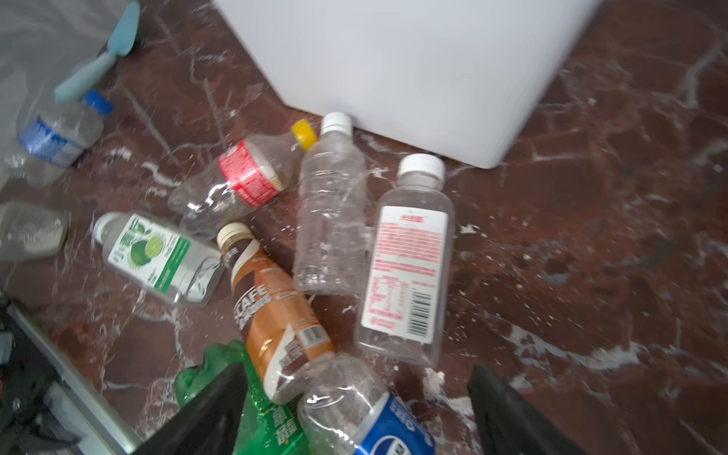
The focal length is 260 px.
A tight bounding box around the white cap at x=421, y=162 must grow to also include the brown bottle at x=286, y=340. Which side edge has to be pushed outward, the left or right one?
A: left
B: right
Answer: A
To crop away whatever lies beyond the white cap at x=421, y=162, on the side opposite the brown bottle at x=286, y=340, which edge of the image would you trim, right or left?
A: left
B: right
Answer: B
